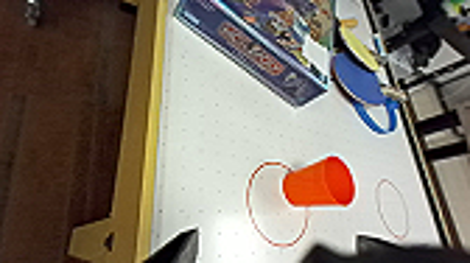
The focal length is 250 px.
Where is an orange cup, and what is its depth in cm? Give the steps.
Location: (317, 186)
Edges: (283, 181), (351, 181)
Size in pixels = 351 - 283 = 68 px
Physical size ≈ 10.1 cm
Depth = focal length · physical size / size in pixels = 250 · 10.1 / 68 = 37.1 cm
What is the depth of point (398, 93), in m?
0.69
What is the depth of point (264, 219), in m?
0.37
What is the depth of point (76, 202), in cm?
89.6
